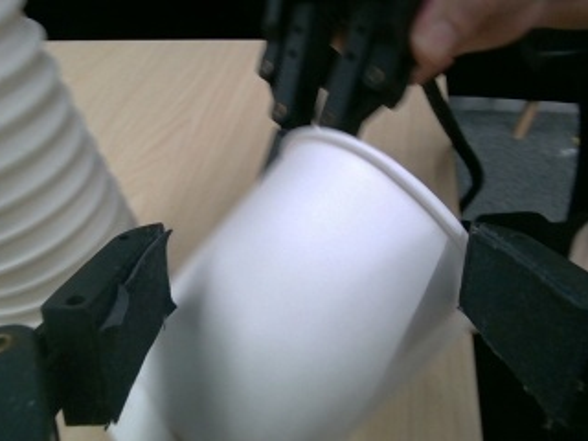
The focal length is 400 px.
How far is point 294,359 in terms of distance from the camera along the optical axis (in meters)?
0.110

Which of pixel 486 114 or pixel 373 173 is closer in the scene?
pixel 373 173

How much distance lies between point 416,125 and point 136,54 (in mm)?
371

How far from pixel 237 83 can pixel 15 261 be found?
334 mm

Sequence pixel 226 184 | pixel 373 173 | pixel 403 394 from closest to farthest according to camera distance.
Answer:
pixel 373 173, pixel 403 394, pixel 226 184

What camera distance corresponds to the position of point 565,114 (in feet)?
5.134

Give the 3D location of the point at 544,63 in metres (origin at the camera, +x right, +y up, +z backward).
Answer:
(0.189, 0.119, -0.309)

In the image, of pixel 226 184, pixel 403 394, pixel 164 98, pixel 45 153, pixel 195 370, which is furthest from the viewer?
pixel 164 98

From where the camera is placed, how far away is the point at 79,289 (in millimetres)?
68

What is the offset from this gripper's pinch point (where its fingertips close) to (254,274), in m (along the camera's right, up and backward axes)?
(-0.016, -0.008, -0.002)

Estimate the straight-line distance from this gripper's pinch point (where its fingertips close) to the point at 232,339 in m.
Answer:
0.035

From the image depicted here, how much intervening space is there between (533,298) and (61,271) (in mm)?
165

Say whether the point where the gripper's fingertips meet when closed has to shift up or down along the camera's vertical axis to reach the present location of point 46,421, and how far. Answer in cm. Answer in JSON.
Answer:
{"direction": "down", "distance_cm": 1.7}

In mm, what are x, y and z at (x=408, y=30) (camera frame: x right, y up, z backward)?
(40, 67, -141)

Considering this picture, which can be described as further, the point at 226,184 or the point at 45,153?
the point at 226,184

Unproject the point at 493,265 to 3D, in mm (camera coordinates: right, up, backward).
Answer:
(40, -9, -83)

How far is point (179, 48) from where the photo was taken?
20.15 inches

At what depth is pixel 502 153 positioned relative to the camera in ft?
4.672

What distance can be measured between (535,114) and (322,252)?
1.781m

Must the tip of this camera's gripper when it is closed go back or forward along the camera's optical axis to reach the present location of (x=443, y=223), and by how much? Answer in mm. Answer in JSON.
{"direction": "back", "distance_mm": 19}

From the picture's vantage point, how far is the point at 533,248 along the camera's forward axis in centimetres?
8.0

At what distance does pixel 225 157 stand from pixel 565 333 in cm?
30.1

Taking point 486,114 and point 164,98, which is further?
point 486,114

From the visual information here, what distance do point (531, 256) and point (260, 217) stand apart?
0.072 metres

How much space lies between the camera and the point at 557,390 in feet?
0.225

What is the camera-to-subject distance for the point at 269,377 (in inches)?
4.38

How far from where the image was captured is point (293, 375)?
0.363ft
